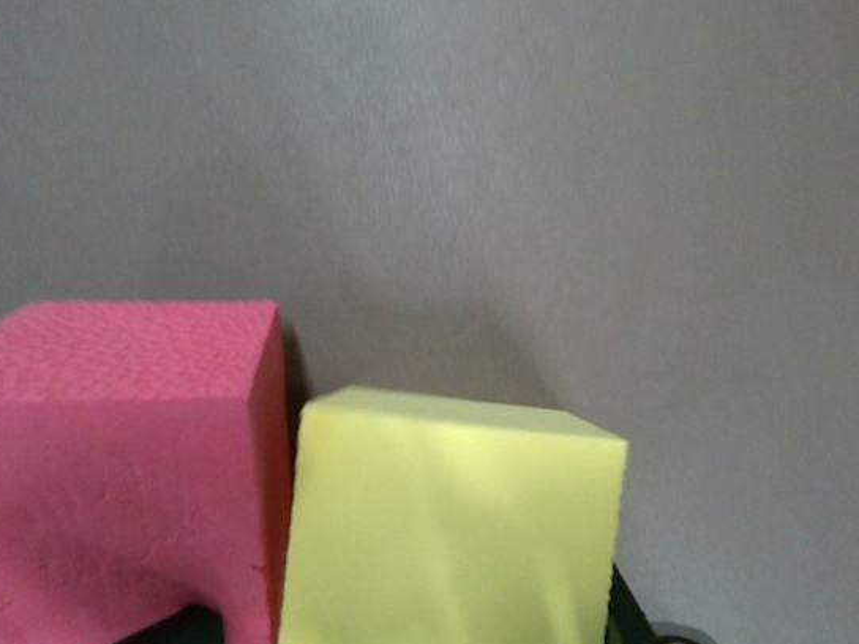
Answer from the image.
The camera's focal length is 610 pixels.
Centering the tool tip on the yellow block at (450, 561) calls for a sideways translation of 1.3 cm right.
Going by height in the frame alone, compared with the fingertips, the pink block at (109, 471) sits higher.
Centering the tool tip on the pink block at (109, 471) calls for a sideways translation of 5.0 cm left.
